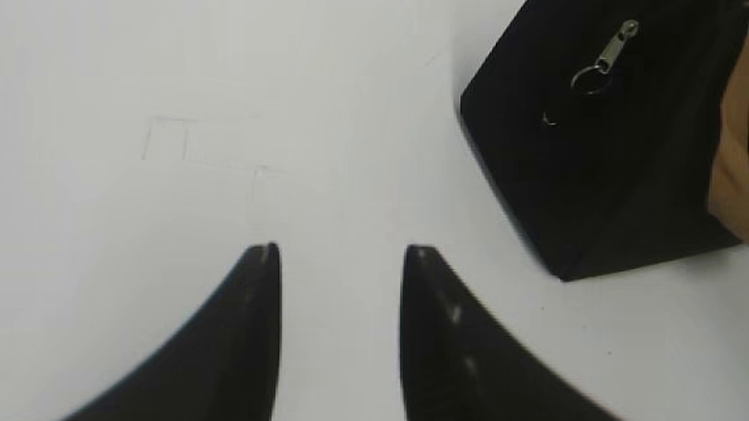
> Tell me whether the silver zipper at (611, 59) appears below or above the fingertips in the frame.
above
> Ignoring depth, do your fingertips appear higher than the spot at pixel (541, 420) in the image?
yes
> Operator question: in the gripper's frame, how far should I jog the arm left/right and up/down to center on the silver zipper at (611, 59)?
right 151 mm, then down 22 mm
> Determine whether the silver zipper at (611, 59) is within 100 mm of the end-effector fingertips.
no
